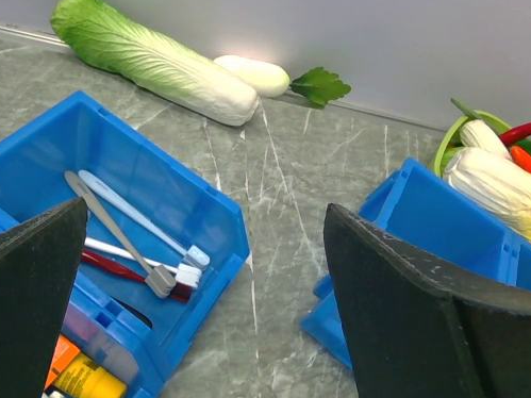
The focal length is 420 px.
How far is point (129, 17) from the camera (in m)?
0.609
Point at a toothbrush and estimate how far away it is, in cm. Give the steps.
Location: (195, 255)
Opposite edges: (78, 176), (208, 265)
Size in the image = sqrt((208 - 78)^2 + (265 - 176)^2) = 158 px
Actual size: about 18.1 cm
Distance = focal length * actual size / size in the image = 420 * 18.1 / 158 = 48.1 cm
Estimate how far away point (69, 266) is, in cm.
13.3
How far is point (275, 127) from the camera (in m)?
0.647
